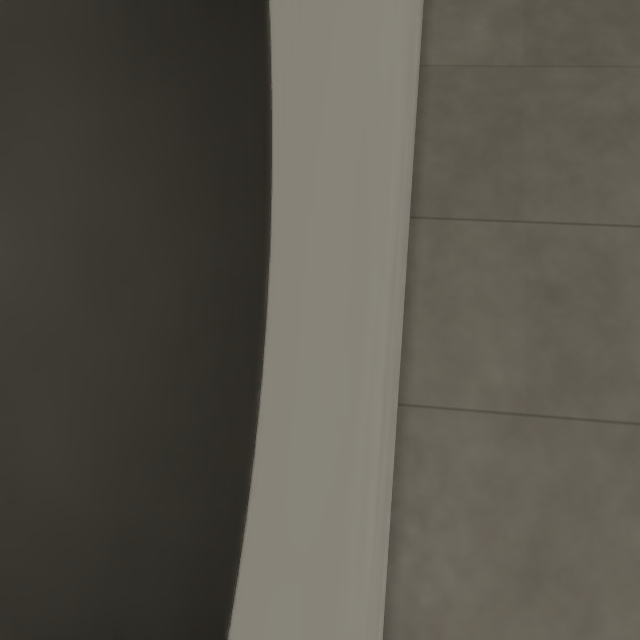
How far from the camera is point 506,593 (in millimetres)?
1532

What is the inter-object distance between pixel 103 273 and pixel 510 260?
1760 mm

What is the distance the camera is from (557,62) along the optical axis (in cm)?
207.1

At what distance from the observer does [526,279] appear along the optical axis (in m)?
1.814

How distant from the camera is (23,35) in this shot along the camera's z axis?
0.162 m

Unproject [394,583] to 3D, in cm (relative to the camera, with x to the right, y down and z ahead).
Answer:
(19.1, 67.4, 156.8)

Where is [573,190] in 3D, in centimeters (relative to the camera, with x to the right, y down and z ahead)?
(78.6, -40.2, 189.9)

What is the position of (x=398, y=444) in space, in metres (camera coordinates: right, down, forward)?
(0.216, 0.343, 1.688)

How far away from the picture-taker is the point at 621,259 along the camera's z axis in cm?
180.4

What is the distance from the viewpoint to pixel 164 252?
26.5 cm

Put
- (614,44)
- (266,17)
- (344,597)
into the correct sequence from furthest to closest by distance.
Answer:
(614,44) → (266,17) → (344,597)

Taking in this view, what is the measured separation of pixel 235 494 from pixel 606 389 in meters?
1.525

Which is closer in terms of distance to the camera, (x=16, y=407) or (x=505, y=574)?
(x=16, y=407)

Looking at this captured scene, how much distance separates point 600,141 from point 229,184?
1.918 meters

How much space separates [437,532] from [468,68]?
151.8 cm

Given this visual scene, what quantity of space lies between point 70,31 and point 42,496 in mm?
140

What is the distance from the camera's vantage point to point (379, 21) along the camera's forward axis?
6.2 cm

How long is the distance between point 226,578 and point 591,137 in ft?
6.439

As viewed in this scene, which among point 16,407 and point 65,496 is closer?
point 16,407

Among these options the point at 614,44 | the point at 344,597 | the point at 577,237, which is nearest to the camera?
the point at 344,597

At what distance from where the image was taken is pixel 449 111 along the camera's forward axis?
204.9 centimetres

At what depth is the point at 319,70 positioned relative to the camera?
27 millimetres
